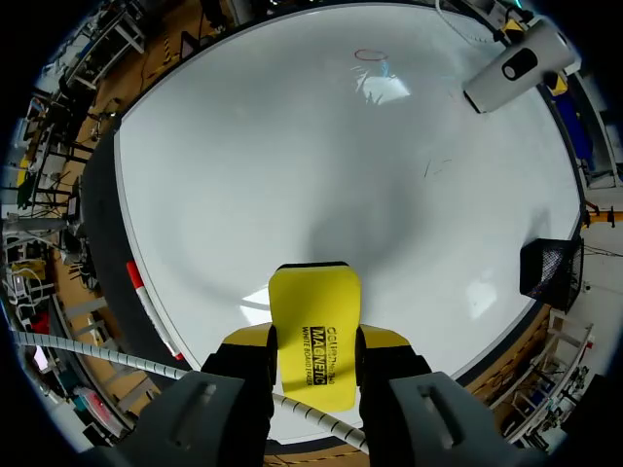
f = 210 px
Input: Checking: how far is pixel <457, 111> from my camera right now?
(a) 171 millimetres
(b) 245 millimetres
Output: a
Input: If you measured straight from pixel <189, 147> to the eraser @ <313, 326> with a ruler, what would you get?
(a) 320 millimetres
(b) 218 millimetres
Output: b
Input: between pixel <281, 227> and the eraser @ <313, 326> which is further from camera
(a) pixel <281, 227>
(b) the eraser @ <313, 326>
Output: a
